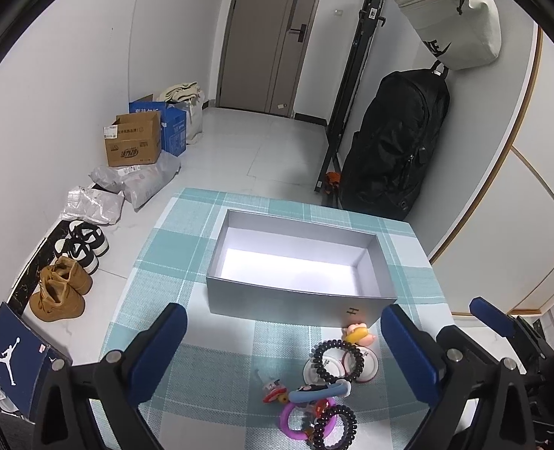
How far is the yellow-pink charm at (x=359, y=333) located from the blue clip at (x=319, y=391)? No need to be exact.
~90 mm
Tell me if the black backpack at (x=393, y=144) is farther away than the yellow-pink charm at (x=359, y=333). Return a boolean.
true
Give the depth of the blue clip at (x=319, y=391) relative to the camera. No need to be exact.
~135 mm
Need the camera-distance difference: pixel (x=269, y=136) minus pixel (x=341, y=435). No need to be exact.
~1657 mm
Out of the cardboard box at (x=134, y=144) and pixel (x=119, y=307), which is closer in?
pixel (x=119, y=307)
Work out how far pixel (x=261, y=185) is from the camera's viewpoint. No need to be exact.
~1221 mm
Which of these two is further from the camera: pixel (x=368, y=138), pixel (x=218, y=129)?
pixel (x=218, y=129)
